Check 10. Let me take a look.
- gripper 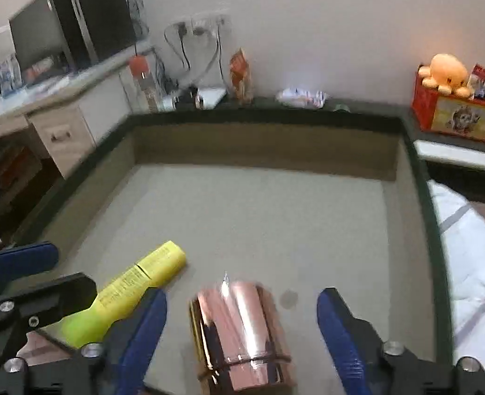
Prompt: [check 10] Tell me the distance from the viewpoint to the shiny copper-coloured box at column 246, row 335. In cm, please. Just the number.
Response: 11.8

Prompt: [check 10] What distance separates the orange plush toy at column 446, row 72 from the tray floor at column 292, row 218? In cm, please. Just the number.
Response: 90.6

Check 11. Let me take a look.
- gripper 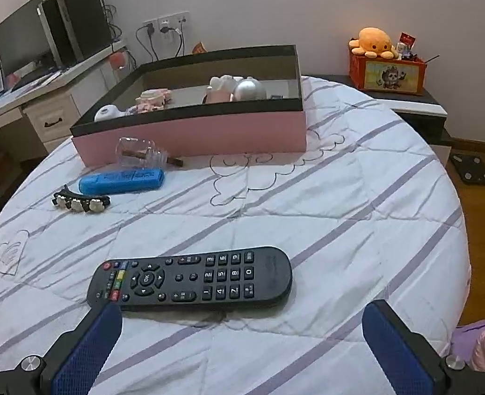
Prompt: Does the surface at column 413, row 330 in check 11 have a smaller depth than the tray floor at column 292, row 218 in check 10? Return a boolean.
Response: true

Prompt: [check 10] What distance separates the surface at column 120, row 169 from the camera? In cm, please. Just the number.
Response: 28.9

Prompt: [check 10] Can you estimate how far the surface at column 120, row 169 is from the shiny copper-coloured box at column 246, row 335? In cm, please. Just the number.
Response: 23.5

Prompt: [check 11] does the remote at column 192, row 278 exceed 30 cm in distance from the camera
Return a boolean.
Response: false

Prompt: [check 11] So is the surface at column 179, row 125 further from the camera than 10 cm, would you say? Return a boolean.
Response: true

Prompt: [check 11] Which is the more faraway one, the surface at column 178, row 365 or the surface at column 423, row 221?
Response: surface at column 423, row 221

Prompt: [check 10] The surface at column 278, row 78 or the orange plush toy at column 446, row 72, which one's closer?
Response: orange plush toy at column 446, row 72

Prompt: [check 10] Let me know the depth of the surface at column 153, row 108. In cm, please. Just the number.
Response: 106.2

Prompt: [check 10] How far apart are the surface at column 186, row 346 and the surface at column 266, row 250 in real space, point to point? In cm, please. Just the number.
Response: 8.7

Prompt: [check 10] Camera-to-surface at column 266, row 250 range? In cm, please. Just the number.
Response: 20.3

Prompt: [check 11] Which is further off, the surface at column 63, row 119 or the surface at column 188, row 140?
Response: surface at column 63, row 119

